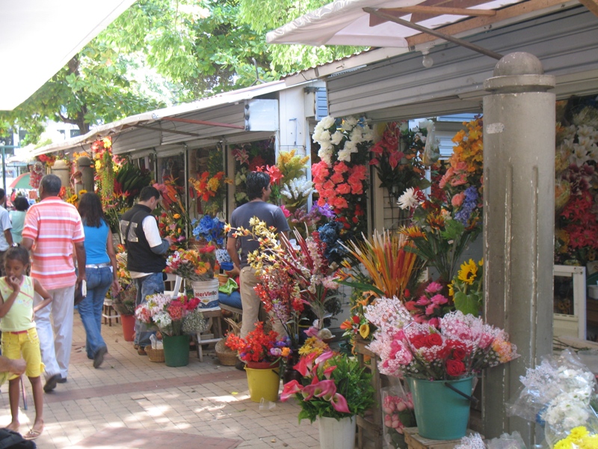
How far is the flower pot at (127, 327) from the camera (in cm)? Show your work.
Edges: (127, 314), (127, 341)
True span ≈ 34.0 cm
Span in the image = 341 - 314 = 27 px
Focal length ≈ 660 px
Distance from the camera = focal length · true span / span in the image = 660 · 34.0 / 27 = 831.1 cm
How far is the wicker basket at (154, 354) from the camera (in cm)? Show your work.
Edges: (145, 351), (163, 351)
True span ≈ 20.7 cm
Span in the image = 163 - 145 = 18 px
Distance from the camera = focal length · true span / span in the image = 660 · 20.7 / 18 = 759.0 cm
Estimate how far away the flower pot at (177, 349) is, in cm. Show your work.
Edges: (176, 335), (176, 367)
True span ≈ 33.7 cm
Span in the image = 367 - 335 = 32 px
Distance from the camera = focal length · true span / span in the image = 660 · 33.7 / 32 = 695.1 cm
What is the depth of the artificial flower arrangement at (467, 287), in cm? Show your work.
Edges: (470, 258), (470, 313)
True span ≈ 33.1 cm
Span in the image = 313 - 258 = 55 px
Distance from the camera = focal length · true span / span in the image = 660 · 33.1 / 55 = 397.2 cm
